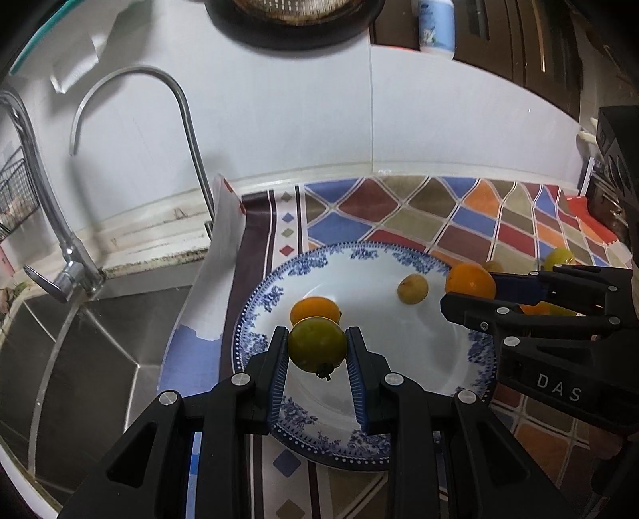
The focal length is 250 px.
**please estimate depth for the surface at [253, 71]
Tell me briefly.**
Depth: 229 millimeters.

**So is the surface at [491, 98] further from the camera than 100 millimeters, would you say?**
Yes.

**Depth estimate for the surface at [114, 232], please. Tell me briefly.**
Approximately 327 millimeters.

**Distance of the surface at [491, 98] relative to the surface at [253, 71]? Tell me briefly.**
~386 millimeters

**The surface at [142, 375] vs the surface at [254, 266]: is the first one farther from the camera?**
Yes.

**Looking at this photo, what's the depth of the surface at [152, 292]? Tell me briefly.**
Somewhere near 278 millimeters.

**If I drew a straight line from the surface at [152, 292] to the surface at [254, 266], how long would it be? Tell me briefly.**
About 156 millimeters.

